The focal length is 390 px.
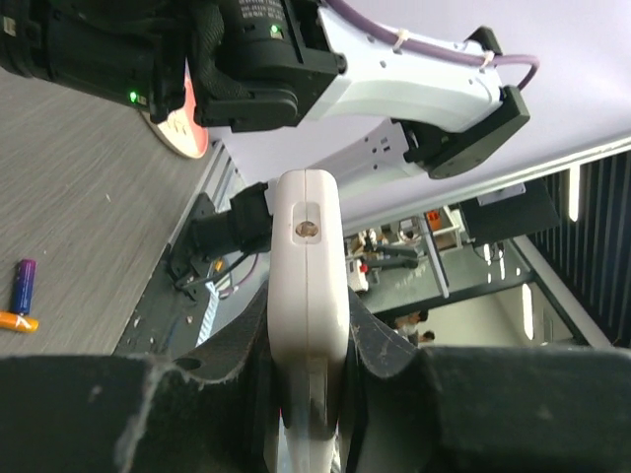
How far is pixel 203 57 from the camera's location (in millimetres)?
189

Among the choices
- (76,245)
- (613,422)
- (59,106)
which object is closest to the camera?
(613,422)

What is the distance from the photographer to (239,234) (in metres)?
0.534

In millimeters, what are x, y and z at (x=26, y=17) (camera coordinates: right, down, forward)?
(-129, -99, 171)

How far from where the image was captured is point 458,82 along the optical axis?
0.296m

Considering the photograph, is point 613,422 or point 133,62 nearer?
point 613,422

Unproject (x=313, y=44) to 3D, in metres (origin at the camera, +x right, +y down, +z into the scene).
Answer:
(-0.002, -0.116, 0.230)

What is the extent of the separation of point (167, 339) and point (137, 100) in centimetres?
31.8

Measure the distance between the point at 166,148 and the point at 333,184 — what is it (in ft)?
1.761

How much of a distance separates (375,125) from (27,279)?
0.678m

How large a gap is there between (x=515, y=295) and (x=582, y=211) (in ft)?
4.214

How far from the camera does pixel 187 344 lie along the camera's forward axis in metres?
0.474

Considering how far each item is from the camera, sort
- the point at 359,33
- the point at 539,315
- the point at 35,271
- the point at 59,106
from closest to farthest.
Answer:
1. the point at 359,33
2. the point at 35,271
3. the point at 59,106
4. the point at 539,315

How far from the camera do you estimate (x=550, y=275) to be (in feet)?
14.036

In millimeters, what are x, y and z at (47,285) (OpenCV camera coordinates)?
(-221, 39, 315)

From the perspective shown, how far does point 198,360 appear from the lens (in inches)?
2.93

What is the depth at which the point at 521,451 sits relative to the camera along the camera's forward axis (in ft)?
0.102

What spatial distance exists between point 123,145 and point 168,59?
0.329 metres

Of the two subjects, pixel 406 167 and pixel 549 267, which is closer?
pixel 406 167

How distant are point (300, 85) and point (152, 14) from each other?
0.276 ft

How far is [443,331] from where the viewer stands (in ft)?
15.335

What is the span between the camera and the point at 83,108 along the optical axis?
42.1 cm

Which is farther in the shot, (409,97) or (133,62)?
(409,97)
